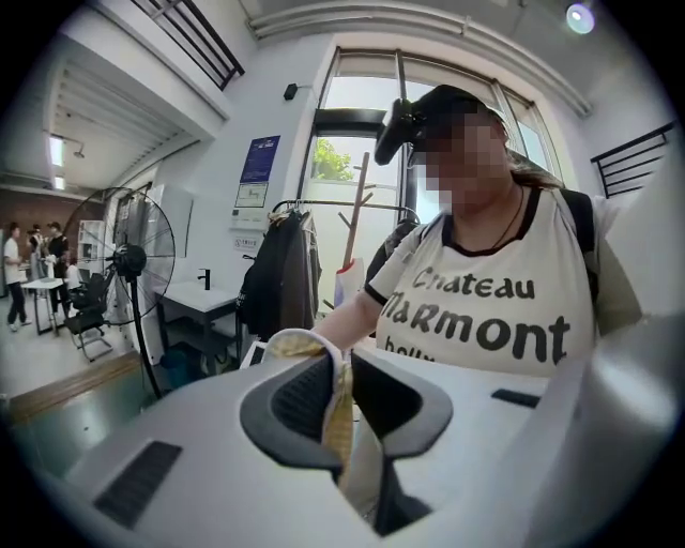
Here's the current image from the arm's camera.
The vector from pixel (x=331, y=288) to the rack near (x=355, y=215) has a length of 0.89 m.
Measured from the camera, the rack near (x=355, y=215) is 0.73 m away.
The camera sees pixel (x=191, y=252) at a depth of 1.30 m.
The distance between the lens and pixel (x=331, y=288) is 1.50 m.
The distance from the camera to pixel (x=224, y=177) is 1.19 m.
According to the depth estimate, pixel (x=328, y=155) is 1.44 m from the camera.
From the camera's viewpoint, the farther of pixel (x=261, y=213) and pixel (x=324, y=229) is pixel (x=324, y=229).
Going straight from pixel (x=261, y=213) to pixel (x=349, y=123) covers 1.25 m.
